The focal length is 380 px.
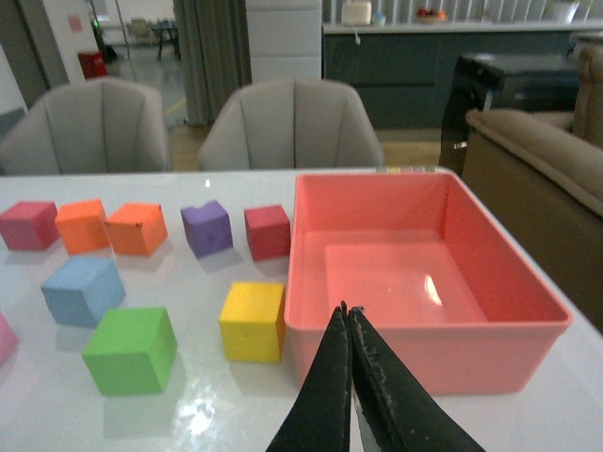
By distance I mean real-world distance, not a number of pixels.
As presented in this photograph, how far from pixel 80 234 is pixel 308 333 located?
45.3cm

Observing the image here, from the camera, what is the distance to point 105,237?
0.607 metres

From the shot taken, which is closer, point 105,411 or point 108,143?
point 105,411

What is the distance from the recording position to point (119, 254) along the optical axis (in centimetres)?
60.0

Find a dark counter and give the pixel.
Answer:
(405,76)

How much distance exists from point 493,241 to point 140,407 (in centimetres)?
43.0

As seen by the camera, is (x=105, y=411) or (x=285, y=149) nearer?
(x=105, y=411)

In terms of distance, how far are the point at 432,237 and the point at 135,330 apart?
461 millimetres

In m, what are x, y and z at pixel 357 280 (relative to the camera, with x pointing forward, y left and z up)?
(0.532, -0.079, -0.070)

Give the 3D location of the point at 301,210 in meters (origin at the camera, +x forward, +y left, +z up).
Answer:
(0.575, 0.001, 0.031)

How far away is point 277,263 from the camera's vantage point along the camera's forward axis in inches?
22.69

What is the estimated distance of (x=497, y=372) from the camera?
1.156 ft

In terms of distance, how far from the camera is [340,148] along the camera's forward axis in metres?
1.040

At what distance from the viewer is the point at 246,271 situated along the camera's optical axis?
560 millimetres

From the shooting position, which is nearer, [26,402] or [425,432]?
[425,432]

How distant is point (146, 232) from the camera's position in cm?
57.7

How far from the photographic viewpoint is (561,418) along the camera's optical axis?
355 mm

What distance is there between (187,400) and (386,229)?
0.405m
